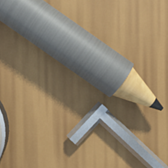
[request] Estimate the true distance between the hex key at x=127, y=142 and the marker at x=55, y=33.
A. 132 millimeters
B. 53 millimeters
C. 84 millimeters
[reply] B
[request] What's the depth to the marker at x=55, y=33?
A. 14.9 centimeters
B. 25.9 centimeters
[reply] A
